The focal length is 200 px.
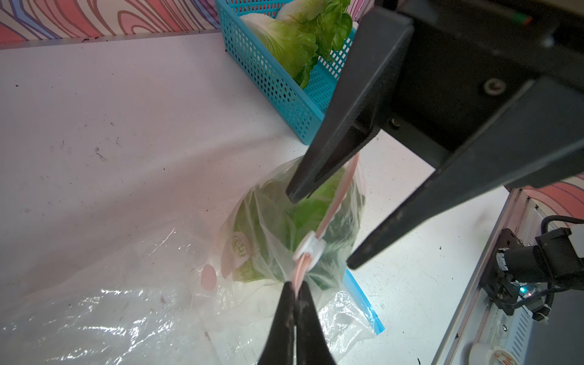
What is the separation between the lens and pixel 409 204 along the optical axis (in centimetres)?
7.8

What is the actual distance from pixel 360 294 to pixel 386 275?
76 mm

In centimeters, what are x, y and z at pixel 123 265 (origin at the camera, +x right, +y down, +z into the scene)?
(-19.7, 9.3, 23.5)

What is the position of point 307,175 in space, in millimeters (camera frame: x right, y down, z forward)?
(7, -2, 98)

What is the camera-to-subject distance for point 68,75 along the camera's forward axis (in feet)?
1.017

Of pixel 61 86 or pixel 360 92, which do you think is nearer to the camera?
pixel 360 92

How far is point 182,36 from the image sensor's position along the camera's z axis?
1.382ft

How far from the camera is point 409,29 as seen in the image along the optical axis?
0.264 feet

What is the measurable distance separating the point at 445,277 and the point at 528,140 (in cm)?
41.9

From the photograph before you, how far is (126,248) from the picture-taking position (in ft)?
0.799

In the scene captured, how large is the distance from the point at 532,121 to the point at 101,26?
0.573m

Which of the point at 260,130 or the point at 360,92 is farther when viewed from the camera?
the point at 260,130

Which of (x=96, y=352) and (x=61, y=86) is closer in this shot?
(x=96, y=352)

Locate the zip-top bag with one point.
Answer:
(239,251)

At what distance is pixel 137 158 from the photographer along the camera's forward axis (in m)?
0.291

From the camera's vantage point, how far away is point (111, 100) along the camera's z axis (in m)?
0.316

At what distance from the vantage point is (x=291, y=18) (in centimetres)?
42.0

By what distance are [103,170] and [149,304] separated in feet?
0.569
